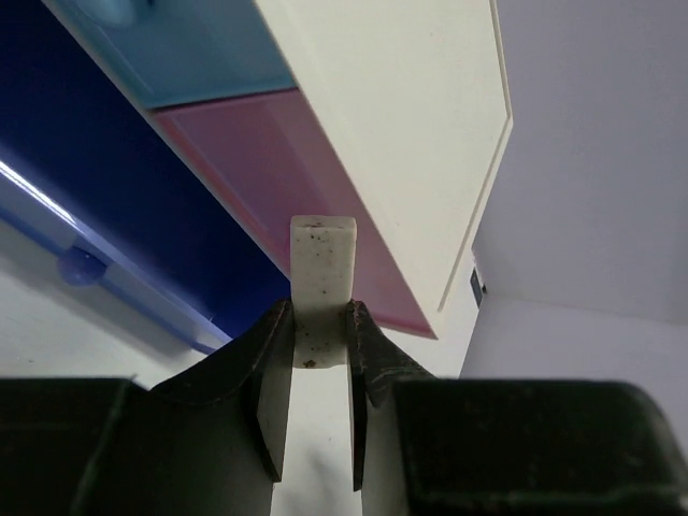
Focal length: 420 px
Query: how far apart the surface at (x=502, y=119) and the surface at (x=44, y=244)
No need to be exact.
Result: distance from the surface at (x=502, y=119) to the surface at (x=44, y=244) is roughly 27 centimeters
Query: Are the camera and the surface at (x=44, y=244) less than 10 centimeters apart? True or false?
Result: false
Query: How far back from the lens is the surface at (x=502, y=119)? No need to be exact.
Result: In camera coordinates, the surface at (x=502, y=119) has a depth of 27 centimeters.
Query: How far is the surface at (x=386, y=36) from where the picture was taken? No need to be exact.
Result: The camera's distance to the surface at (x=386, y=36) comes out to 15 centimeters.
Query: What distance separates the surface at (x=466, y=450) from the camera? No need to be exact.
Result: The scene depth at the surface at (x=466, y=450) is 3 centimeters.
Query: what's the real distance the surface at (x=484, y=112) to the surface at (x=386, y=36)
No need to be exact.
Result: The surface at (x=484, y=112) and the surface at (x=386, y=36) sit about 12 centimeters from each other.
